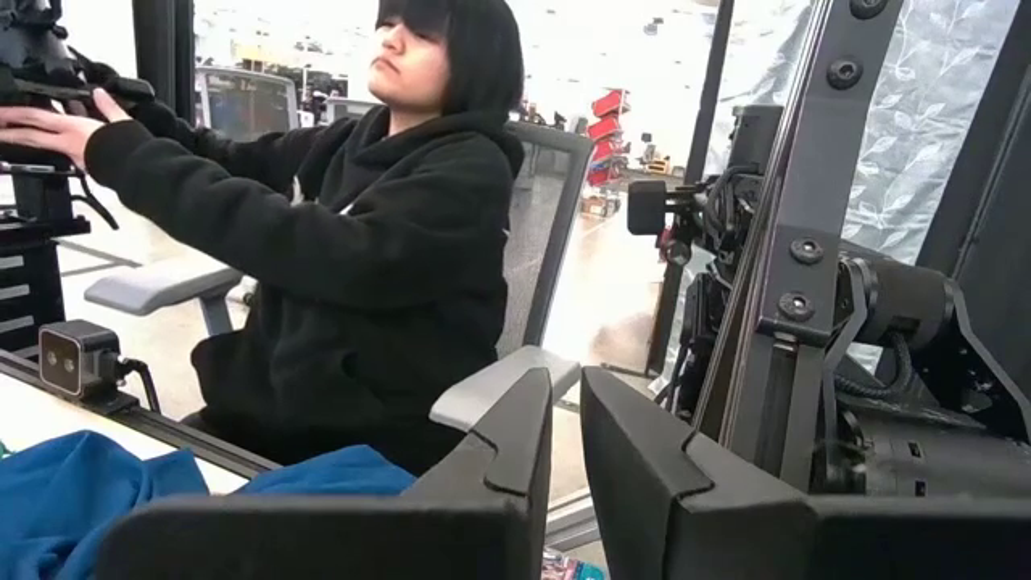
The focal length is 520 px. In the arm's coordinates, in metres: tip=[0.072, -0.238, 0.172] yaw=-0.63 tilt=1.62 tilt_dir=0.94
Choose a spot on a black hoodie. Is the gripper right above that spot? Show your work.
Black hoodie: at (371, 252)
Where the gripper would land: below the image
Error right in the image ≈ -0.130 m
Error up in the image ≈ 0.345 m
Image right, in the arm's axes = (cos(yaw), sin(yaw)) = (cos(-0.63), sin(-0.63)) = (0.808, -0.589)
Image up, in the arm's axes = (-sin(yaw), cos(yaw)) = (0.589, 0.808)
Move = error right × image right + error up × image up = -0.130 × (0.808, -0.589) + 0.345 × (0.589, 0.808) = (0.098, 0.355) m
New position = tip + move = (0.072, -0.238) + (0.098, 0.355) = (0.170, 0.117) m
Distance to move = √(0.098² + 0.355²) = 0.368 m
Lined up (within 0.02 m)? 0.368 ≥ 0.02, so no
